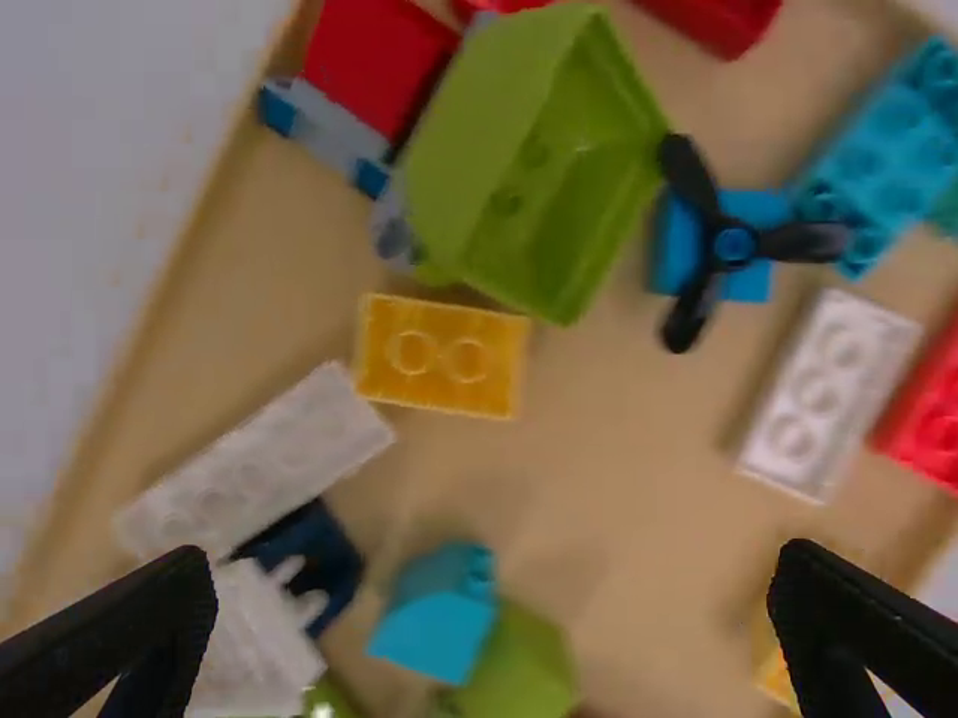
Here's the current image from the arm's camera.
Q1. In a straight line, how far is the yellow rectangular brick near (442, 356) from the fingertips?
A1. 92 millimetres

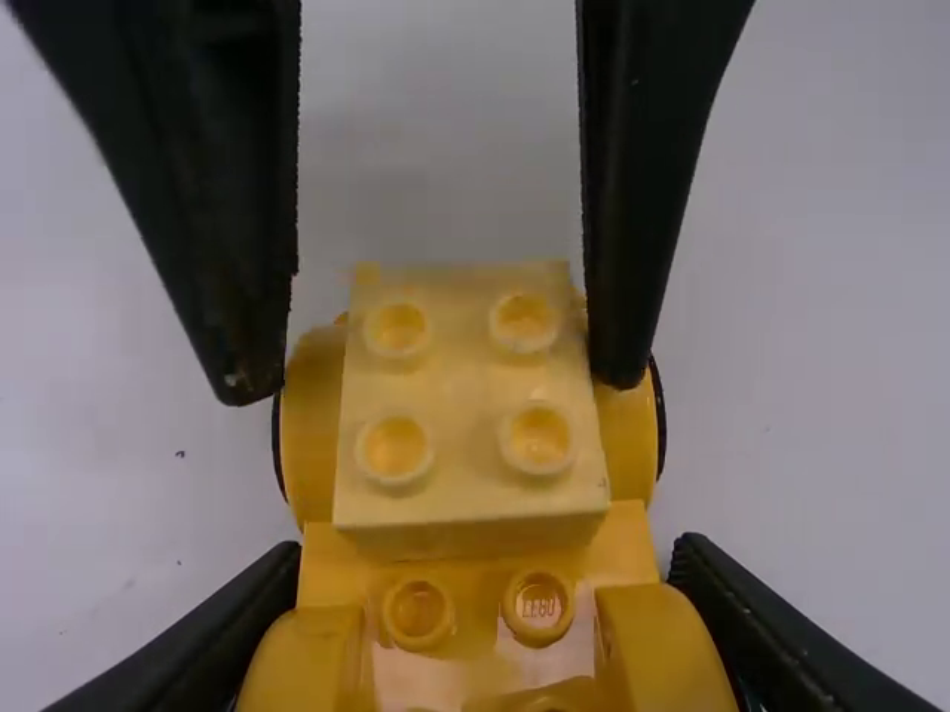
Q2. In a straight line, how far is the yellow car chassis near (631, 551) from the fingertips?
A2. 24 millimetres

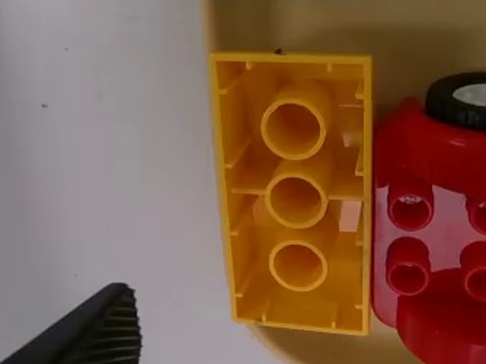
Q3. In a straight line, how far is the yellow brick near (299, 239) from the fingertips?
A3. 29 millimetres

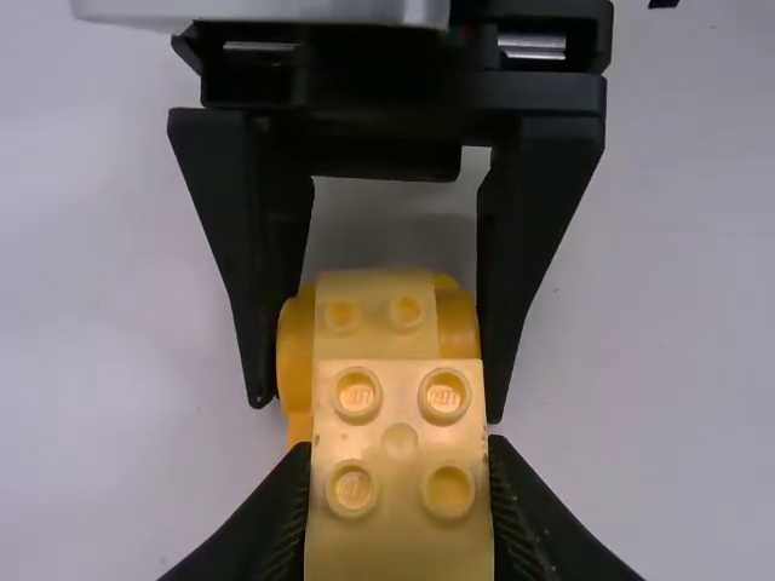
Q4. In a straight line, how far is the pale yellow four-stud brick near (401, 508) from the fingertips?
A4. 13 millimetres

